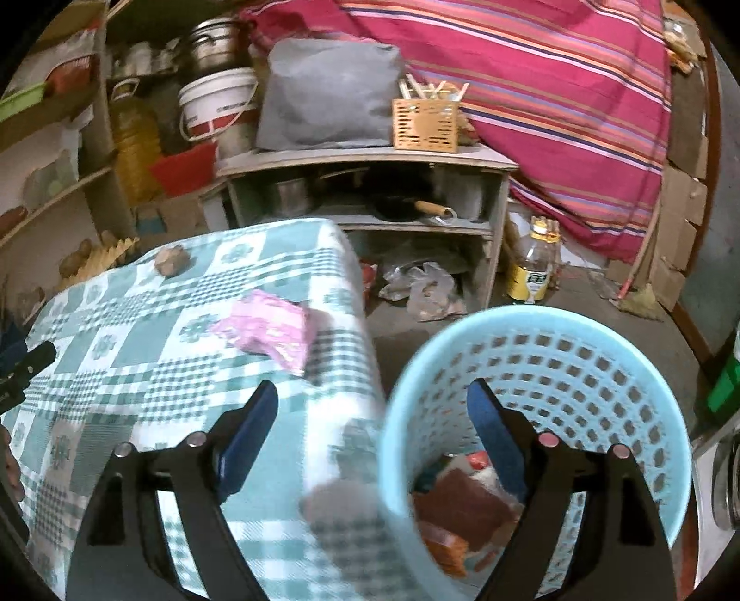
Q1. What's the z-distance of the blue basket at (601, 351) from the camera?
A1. 7.7 inches

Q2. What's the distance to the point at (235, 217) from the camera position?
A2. 30.3 inches

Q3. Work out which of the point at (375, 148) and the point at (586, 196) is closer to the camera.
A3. the point at (375, 148)

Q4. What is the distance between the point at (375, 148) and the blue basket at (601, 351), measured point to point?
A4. 26.0 inches

